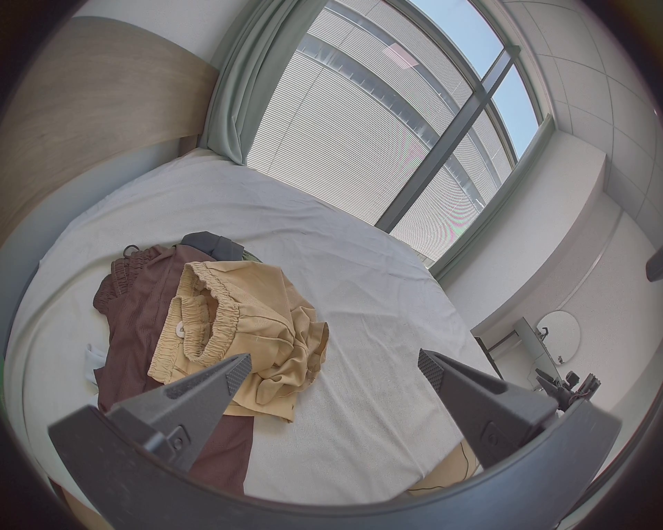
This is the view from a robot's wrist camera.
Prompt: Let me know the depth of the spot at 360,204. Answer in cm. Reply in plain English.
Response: The spot at 360,204 appears at a camera distance of 150 centimeters.

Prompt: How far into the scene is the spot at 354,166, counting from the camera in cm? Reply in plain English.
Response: The depth of the spot at 354,166 is 125 centimeters.

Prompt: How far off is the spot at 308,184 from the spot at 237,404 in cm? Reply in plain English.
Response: The actual distance between the spot at 237,404 and the spot at 308,184 is close to 134 centimeters.

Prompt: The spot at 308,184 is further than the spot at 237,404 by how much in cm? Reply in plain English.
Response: The spot at 308,184 is farther from the camera than the spot at 237,404 by 107 centimeters.

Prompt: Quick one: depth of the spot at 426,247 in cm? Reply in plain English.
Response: The estimated depth of the spot at 426,247 from the camera is 188 centimeters.

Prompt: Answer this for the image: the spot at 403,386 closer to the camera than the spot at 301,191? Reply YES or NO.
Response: YES.

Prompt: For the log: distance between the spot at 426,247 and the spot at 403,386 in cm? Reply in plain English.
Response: The vector from the spot at 426,247 to the spot at 403,386 has a length of 180 centimeters.

